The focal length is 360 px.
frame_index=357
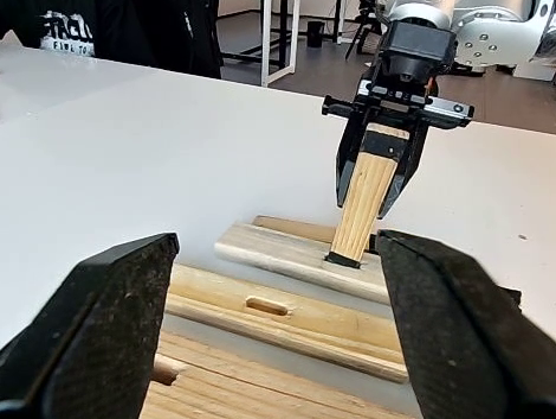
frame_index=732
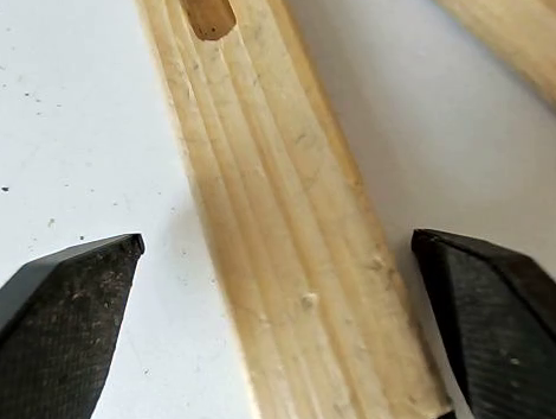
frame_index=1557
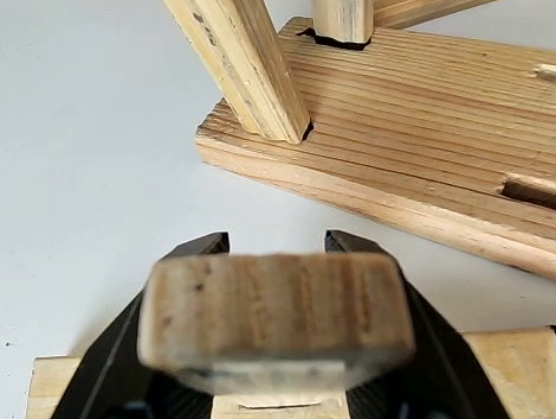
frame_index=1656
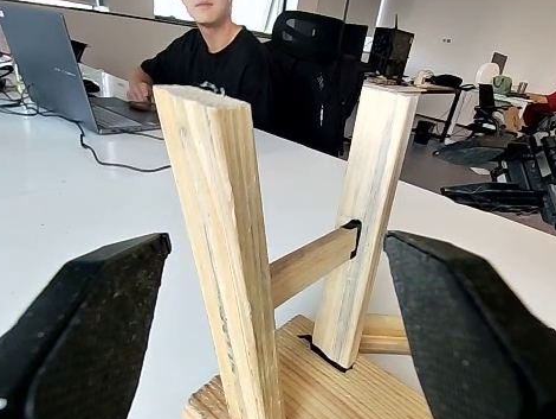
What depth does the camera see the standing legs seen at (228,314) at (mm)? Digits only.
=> 170
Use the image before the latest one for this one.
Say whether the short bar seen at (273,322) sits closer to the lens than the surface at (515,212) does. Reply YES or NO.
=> YES
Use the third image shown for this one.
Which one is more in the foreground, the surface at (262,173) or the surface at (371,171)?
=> surface at (371,171)
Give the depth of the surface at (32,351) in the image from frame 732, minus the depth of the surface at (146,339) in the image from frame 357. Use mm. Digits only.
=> -21
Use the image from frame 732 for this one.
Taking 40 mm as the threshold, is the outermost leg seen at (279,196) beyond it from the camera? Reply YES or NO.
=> YES
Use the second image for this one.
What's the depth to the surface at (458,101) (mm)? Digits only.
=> 111
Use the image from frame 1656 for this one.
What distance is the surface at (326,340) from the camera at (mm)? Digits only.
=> 280
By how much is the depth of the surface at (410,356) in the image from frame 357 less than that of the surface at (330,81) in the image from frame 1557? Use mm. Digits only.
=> 137
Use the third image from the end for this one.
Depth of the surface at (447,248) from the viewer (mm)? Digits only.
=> 79
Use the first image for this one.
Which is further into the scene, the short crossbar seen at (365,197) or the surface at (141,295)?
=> short crossbar seen at (365,197)
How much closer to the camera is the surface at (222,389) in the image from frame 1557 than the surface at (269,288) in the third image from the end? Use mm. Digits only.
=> 21
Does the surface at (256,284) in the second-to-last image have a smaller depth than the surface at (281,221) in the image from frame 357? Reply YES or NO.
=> YES
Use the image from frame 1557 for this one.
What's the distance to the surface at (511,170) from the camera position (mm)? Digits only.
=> 159
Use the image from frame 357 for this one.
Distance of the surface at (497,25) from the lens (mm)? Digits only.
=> 268
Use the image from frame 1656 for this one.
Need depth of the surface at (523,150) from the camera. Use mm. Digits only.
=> 343
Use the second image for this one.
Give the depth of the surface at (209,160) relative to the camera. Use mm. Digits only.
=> 102
